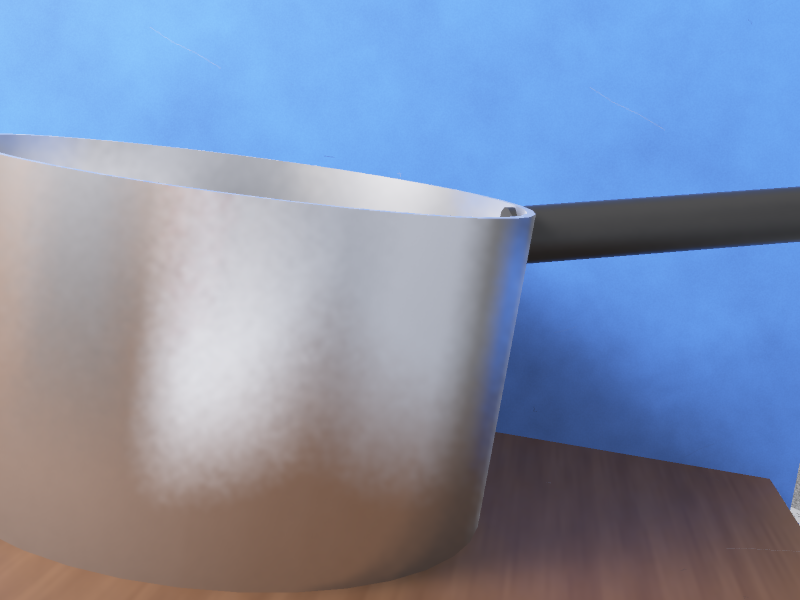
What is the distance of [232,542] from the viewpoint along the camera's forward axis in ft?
1.069

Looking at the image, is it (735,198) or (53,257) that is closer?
(53,257)

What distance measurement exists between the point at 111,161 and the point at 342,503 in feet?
0.680

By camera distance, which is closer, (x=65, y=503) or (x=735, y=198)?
(x=65, y=503)

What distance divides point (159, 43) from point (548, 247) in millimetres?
229

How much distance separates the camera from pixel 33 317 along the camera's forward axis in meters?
0.325

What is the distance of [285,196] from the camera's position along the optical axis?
501 millimetres

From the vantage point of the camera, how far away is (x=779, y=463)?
0.527 m

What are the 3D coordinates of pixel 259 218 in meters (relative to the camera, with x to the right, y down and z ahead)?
(-0.038, -0.022, 0.308)

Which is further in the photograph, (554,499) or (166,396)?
(554,499)

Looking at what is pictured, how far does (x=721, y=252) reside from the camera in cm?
51.6

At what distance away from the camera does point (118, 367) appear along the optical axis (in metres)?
0.317

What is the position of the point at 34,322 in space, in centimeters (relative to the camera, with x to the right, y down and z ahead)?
(-10.5, 0.6, 32.5)

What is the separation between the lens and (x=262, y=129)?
0.536 meters

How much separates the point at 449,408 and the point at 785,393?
23.4 centimetres

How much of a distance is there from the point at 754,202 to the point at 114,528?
266mm

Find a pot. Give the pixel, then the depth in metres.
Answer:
[274, 355], 0.316 metres

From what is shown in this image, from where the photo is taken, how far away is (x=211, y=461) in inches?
12.61
